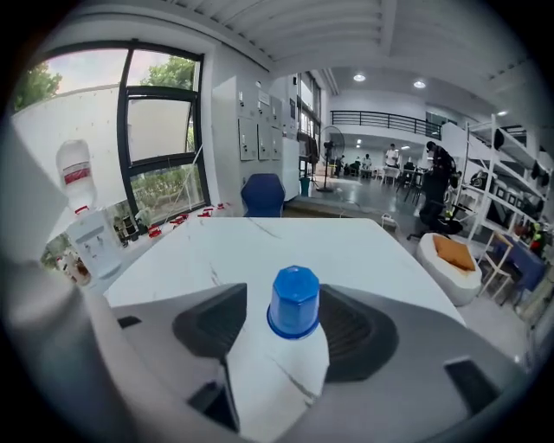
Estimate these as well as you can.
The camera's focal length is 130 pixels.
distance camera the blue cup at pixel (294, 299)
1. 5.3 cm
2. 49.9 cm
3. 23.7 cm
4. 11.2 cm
4
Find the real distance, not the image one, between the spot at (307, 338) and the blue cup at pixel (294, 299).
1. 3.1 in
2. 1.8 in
1
